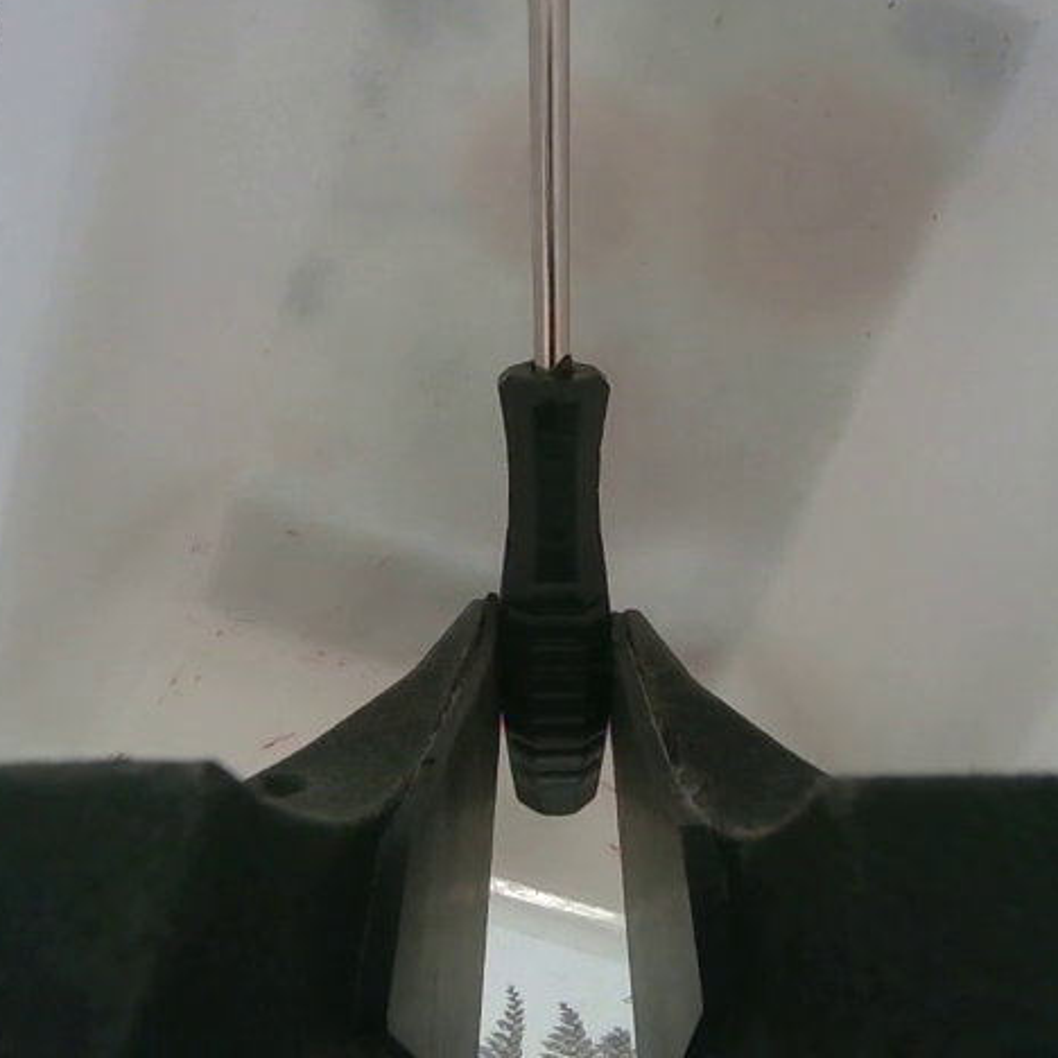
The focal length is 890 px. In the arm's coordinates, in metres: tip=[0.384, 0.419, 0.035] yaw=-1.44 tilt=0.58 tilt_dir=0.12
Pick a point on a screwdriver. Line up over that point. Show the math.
Screwdriver: pixel (554, 629)
Going straight down, the gripper lands at: (557, 625)
Error right in the picture ≈ 0.000 m
Error up in the picture ≈ 0.007 m
Picture right, in the arm's axes = (cos(yaw), sin(yaw)) = (cos(-1.44), sin(-1.44)) = (0.130, -0.991)
Picture up, in the arm's axes = (-sin(yaw), cos(yaw)) = (0.991, 0.130)
Move = error right × picture right + error up × picture up = 0.000 × (0.130, -0.991) + 0.007 × (0.991, 0.130) = (0.007, 0.001) m
New position = tip + move = (0.384, 0.419) + (0.007, 0.001) = (0.391, 0.420) m
Distance to move = √(0.007² + 0.001²) = 0.007 m
Lined up before the move (within 0.02 m)? 0.007 < 0.02, so yes
